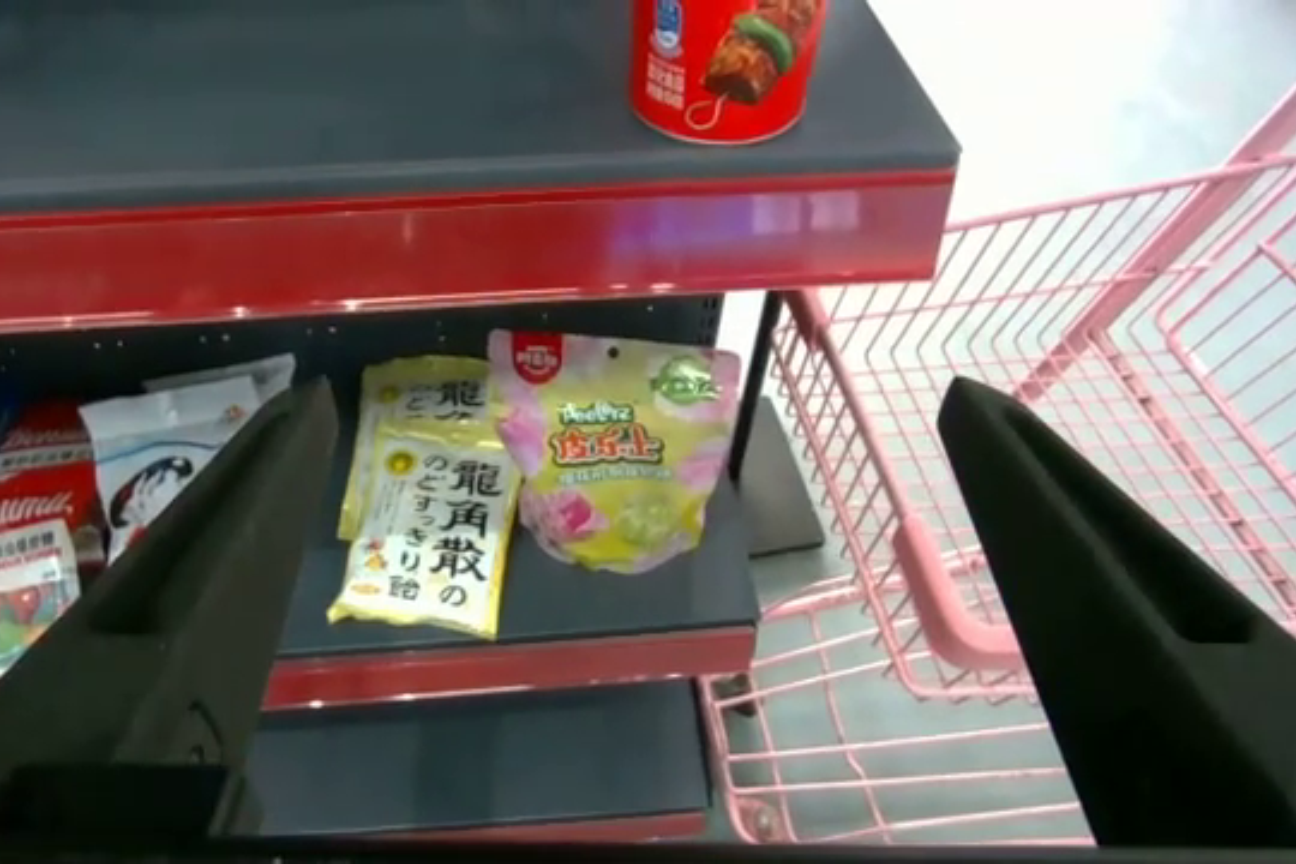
<question>With the gripper opened to 3 in, will the yellow packet at (435, 526) fit between the fingers?
[1] Yes [2] No</question>
<answer>2</answer>
<question>Can you tell me whether the yellow packet at (435, 526) or the chips can at (723, 51) is closer to the camera?
[1] the chips can [2] the yellow packet</question>
<answer>1</answer>
